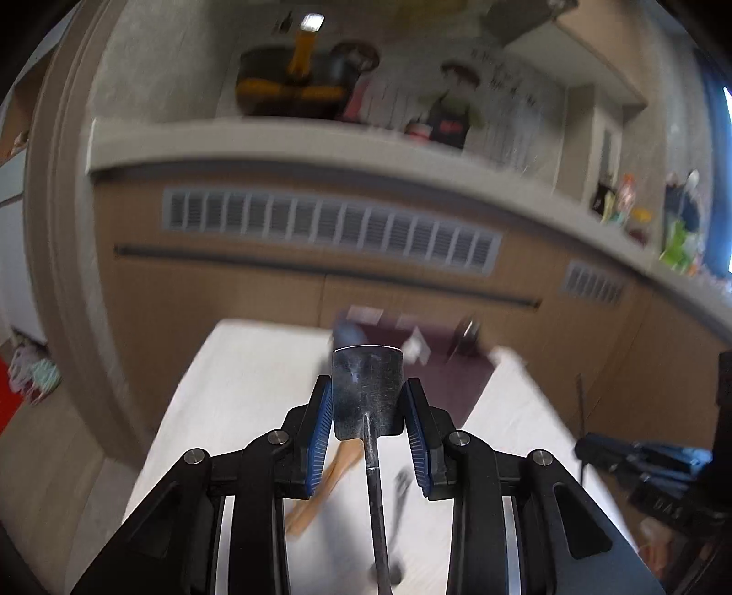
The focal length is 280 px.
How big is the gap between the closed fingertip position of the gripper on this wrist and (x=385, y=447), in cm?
20.0

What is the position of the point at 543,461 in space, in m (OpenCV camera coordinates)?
(0.053, 0.045, 0.063)

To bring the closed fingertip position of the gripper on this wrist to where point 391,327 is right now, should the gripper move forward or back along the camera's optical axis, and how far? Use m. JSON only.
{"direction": "forward", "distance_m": 0.209}

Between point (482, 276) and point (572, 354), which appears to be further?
point (572, 354)

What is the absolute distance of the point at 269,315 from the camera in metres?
0.470

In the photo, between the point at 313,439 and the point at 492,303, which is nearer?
the point at 313,439

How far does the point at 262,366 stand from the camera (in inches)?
14.53

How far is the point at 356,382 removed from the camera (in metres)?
0.113

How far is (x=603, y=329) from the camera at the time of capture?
1.888ft

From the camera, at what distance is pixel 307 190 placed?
38.8cm

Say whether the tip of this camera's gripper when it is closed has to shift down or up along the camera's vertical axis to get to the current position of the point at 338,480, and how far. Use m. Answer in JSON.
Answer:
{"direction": "down", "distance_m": 0.133}

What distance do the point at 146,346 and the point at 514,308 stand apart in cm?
78.3

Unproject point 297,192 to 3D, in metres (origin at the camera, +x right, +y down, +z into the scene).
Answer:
(-0.105, -0.176, 0.388)

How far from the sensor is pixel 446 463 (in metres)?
0.074

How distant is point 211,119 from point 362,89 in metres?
0.541

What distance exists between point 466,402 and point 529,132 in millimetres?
1120

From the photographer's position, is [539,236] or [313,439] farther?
[539,236]

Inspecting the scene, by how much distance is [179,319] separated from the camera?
1.494 feet

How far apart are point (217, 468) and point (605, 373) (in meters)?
0.983

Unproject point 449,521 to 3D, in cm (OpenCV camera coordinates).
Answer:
(8.0, 20.6, 20.9)

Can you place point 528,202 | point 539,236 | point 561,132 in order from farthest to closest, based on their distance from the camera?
point 561,132 → point 539,236 → point 528,202

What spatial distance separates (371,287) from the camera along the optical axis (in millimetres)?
469

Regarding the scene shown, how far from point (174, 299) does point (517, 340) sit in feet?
2.289

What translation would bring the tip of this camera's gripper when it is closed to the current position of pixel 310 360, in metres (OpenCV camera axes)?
(-0.083, 0.041, 0.277)

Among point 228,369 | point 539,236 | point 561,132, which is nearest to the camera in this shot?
point 228,369

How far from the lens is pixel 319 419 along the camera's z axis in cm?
9.0

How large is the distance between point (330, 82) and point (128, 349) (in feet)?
2.444
